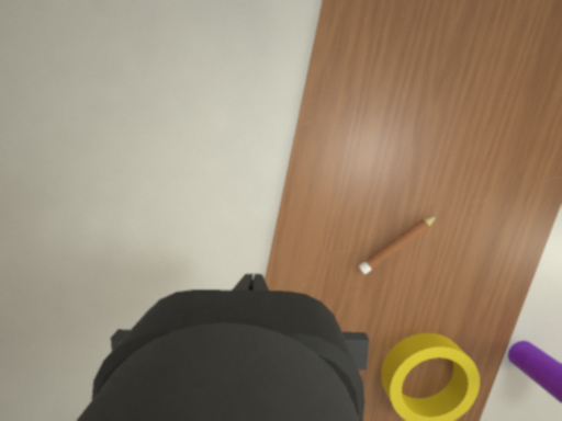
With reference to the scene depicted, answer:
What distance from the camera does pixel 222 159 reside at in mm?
267

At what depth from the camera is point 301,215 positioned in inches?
10.88

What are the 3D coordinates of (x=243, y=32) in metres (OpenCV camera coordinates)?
(-0.036, -0.172, 0.249)

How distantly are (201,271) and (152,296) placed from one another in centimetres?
6.3

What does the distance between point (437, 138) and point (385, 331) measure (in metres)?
0.223

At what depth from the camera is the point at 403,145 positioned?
268mm

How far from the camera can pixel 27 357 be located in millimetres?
296

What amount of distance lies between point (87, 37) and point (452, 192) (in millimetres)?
397

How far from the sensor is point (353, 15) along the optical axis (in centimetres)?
24.7

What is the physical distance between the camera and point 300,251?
0.928ft

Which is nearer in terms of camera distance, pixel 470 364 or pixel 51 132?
pixel 51 132

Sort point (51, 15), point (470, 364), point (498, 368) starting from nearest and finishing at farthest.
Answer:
point (51, 15) < point (470, 364) < point (498, 368)

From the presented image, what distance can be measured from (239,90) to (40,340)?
356mm

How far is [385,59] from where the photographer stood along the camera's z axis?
25.4 cm

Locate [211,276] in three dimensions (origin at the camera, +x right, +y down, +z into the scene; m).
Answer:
(-0.078, 0.074, 0.287)

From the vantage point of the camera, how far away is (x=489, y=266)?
0.293 meters

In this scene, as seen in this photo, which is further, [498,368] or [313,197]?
[498,368]
